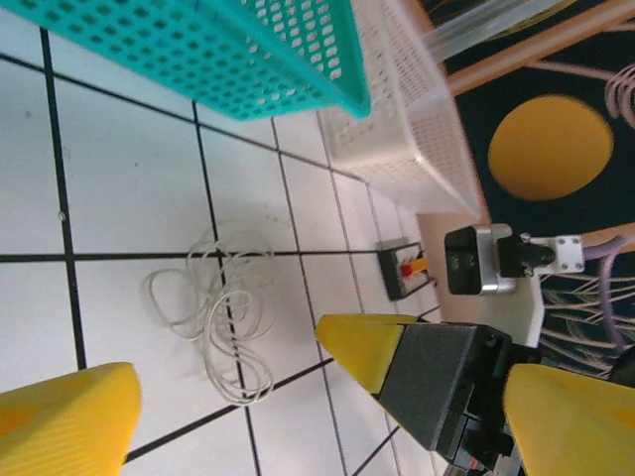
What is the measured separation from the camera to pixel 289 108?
29.2cm

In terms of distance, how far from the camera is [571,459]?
72mm

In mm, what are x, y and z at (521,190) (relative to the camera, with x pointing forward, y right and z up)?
(681, 359, 86)

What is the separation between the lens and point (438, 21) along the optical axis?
2.301 ft

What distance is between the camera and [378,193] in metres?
0.571

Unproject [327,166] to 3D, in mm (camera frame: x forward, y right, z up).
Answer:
(455, 14, 86)

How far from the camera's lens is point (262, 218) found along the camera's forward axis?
32.6 cm

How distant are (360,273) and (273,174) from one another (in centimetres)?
16.7

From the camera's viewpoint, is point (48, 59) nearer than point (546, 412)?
No

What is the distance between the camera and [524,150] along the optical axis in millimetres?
679

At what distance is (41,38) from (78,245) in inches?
4.47

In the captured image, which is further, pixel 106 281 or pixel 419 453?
pixel 419 453

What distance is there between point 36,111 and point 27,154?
25 mm

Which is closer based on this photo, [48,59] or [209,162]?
[48,59]

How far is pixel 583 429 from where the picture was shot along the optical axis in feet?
0.226

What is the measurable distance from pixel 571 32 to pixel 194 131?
0.680 m

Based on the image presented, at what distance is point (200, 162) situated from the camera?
11.14 inches
